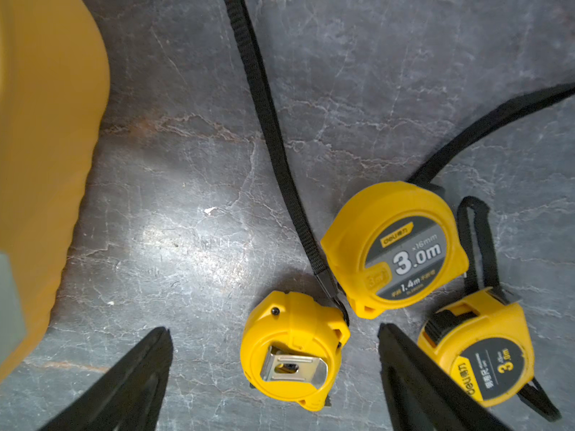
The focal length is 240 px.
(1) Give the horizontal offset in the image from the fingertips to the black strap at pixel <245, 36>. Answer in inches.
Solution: 0.6 inches to the left
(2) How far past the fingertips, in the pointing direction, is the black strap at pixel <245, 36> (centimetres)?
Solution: around 7.5 centimetres
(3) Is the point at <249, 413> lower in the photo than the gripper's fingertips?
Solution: yes
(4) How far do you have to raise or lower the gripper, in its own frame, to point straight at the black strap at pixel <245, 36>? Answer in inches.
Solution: 4.1 inches up
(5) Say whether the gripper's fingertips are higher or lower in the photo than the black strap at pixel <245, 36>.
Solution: lower
